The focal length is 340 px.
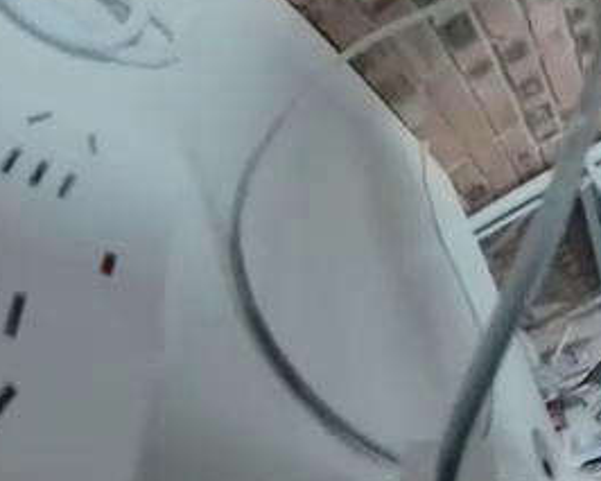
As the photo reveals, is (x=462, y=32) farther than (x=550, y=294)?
No

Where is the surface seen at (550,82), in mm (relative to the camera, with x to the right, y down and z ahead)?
(370, -282, 444)

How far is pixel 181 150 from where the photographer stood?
0.487 ft

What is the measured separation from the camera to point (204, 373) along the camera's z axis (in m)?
0.099

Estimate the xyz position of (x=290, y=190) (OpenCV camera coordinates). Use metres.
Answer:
(-0.006, -0.026, 0.191)

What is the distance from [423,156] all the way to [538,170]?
0.926ft

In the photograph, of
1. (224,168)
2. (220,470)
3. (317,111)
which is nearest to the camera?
(220,470)

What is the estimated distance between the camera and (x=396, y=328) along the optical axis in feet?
0.612

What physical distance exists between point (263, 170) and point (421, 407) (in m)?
0.149

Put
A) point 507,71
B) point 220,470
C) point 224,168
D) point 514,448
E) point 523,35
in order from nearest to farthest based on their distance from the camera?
point 220,470 → point 224,168 → point 514,448 → point 523,35 → point 507,71

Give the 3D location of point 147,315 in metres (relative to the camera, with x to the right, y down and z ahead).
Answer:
(-0.044, 0.019, 0.100)

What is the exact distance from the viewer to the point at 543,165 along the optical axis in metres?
0.570

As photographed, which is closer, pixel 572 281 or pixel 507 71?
pixel 507 71

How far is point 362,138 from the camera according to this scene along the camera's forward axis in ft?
1.094

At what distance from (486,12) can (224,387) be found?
20.62 inches

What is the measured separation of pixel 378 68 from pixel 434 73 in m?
0.082

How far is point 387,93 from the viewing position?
1.608ft

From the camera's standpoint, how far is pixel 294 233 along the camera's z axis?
0.561 ft

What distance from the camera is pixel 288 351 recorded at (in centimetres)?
12.5

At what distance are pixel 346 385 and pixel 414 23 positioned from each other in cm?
46.1

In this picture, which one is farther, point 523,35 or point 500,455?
point 523,35

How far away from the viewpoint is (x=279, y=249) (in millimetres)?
156

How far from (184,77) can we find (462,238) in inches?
14.97
